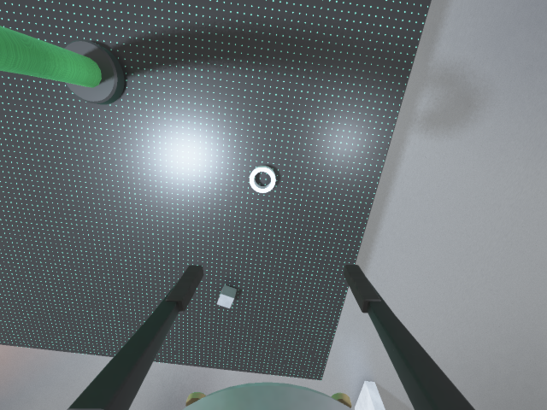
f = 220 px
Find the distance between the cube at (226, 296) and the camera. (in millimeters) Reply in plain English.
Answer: The distance from the camera to the cube at (226, 296) is 475 mm.
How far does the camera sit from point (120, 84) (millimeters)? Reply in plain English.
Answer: Looking through the camera, point (120, 84) is about 366 mm away.
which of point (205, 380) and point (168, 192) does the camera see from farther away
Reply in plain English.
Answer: Of the two, point (205, 380) and point (168, 192), the farther is point (205, 380).
